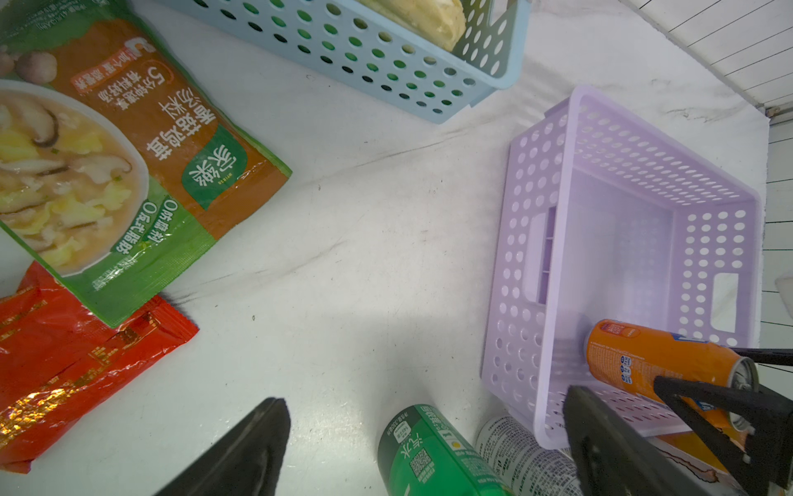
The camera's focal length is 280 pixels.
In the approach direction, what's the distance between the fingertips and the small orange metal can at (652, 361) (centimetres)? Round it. 11 centimeters
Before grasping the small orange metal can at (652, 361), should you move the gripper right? yes
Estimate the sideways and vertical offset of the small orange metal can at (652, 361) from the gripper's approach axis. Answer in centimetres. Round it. right: 21 centimeters, down: 10 centimeters
